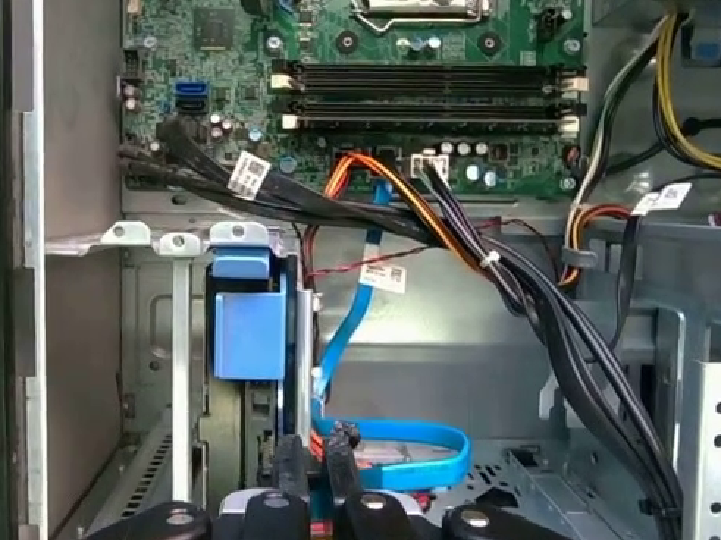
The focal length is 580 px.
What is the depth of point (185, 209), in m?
0.321
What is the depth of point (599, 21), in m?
0.307
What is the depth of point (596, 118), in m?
0.310
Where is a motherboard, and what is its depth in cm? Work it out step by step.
Location: (317, 16)
Edges: (124, 34), (583, 34)
Apparent span = 583 - 124 = 459 px
True span ≈ 24.3 cm
Distance from the camera = focal length · true span / apparent span = 580 · 24.3 / 459 = 30.7 cm
